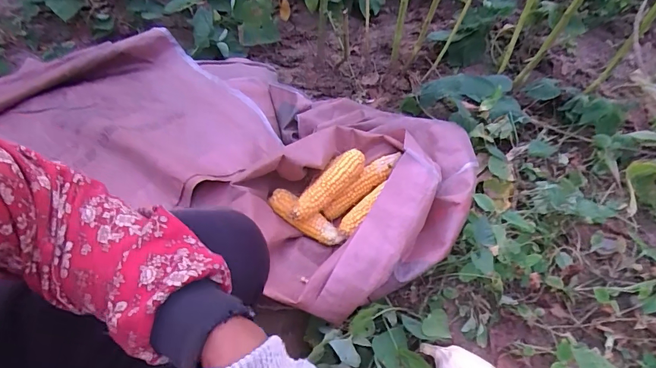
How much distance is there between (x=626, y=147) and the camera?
938 mm

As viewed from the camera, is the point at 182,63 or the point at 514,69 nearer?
the point at 182,63

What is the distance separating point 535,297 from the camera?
76.1cm

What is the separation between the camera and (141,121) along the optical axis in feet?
2.843

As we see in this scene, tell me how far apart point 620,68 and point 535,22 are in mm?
383

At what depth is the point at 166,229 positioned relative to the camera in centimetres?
33.0

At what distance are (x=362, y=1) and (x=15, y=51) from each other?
3.578ft

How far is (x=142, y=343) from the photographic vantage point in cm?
28.7

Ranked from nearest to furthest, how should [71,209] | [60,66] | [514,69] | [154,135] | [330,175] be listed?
[71,209] < [330,175] < [154,135] < [60,66] < [514,69]

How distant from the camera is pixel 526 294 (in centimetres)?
75.8

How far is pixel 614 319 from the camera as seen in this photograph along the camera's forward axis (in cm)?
73.5

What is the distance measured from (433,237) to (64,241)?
56.6 centimetres

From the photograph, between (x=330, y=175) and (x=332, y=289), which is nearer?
(x=332, y=289)

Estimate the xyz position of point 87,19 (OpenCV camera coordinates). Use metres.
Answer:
(-0.772, -0.527, 1.311)

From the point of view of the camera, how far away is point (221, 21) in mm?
1308

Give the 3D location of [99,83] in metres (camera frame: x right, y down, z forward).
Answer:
(-0.539, -0.236, 0.965)

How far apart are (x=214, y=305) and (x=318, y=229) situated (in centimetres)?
47.2

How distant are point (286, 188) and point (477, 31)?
889mm

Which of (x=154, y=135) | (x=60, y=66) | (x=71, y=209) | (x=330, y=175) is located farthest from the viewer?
(x=60, y=66)

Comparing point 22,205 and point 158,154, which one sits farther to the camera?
point 158,154

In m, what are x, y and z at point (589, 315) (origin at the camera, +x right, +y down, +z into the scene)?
(0.479, 0.241, 0.750)

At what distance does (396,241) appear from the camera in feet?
2.187

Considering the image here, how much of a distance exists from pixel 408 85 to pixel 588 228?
65.1cm
